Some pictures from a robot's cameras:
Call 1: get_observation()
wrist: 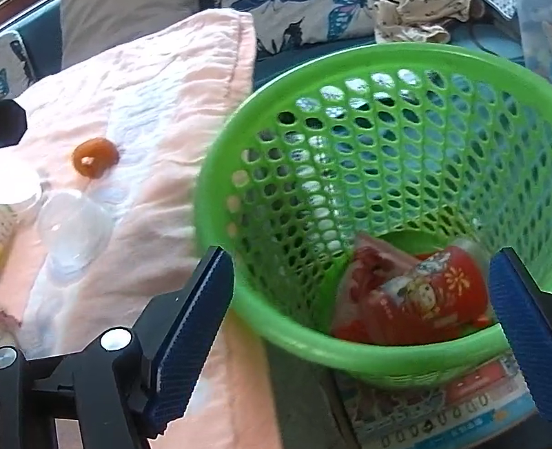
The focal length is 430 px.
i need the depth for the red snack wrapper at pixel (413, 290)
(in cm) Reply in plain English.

In this image, the depth of the red snack wrapper at pixel (413, 290) is roughly 35.8 centimeters.

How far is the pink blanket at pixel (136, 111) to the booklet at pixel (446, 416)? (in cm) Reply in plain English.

Taking depth into account, the pink blanket at pixel (136, 111) and the booklet at pixel (446, 416) are 43.9 centimeters apart.

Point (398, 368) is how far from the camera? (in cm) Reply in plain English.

Point (398, 368) sits 17.7 centimeters from the camera.

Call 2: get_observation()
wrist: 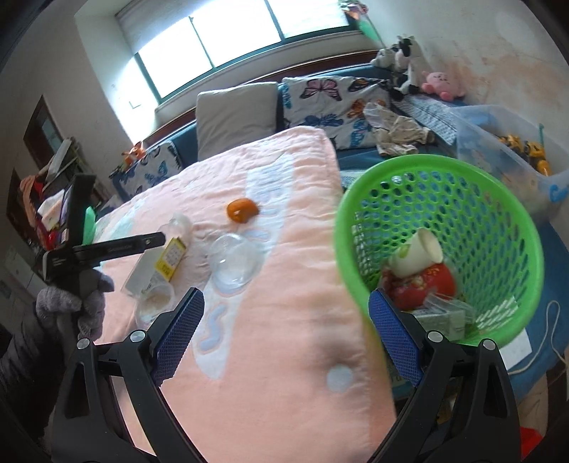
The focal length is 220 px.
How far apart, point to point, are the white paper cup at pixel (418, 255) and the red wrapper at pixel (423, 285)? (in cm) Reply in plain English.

Measured point to point, the white paper cup at pixel (418, 255) and the red wrapper at pixel (423, 285) are 5.1 centimeters apart.

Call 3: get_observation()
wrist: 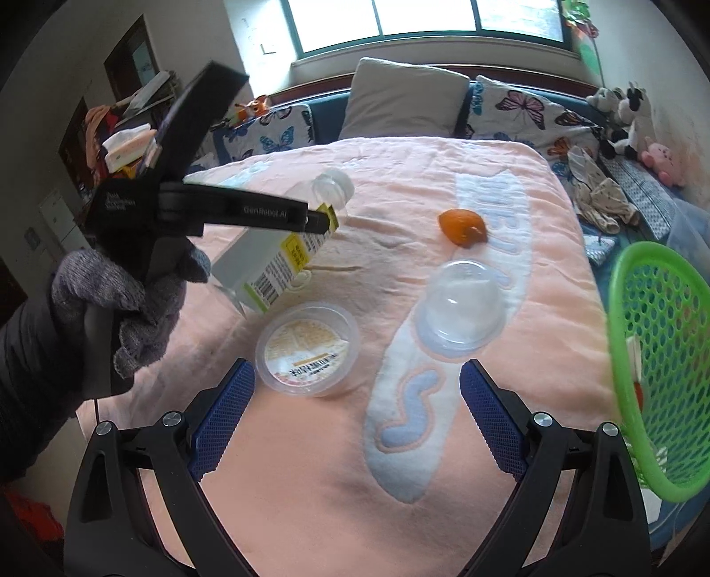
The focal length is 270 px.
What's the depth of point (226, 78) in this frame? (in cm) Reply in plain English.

Point (226, 78) lies at roughly 10.4 centimeters from the camera.

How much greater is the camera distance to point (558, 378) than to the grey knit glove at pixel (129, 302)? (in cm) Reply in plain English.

Relative to the camera, point (558, 378) is deeper than the grey knit glove at pixel (129, 302) by 2.4 centimeters.

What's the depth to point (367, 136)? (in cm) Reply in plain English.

The picture puts point (367, 136) at a depth of 102.1 centimeters.

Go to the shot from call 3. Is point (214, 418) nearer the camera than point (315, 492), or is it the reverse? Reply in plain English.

Of point (214, 418) and point (315, 492), nearest the camera position is point (214, 418).

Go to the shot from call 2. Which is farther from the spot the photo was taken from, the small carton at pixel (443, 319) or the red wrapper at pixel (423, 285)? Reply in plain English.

Between the red wrapper at pixel (423, 285) and the small carton at pixel (443, 319), the one that lies farther from the camera is the red wrapper.

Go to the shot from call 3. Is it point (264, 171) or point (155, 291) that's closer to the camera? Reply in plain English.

Comparing point (264, 171) and point (155, 291), the smaller distance from the camera belongs to point (155, 291).

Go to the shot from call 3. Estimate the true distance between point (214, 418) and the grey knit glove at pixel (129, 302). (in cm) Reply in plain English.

Taking depth into account, point (214, 418) and the grey knit glove at pixel (129, 302) are 9.4 centimeters apart.

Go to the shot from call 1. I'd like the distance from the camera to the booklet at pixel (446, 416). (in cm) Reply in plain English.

The booklet at pixel (446, 416) is at a depth of 36.1 centimeters.

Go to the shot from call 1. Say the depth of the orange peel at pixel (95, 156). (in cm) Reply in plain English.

Along the camera's viewing axis, the orange peel at pixel (95, 156) is 36.3 centimeters out.

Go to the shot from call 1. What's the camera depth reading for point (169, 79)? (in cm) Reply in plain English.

The distance between the lens and point (169, 79) is 44.9 centimeters.

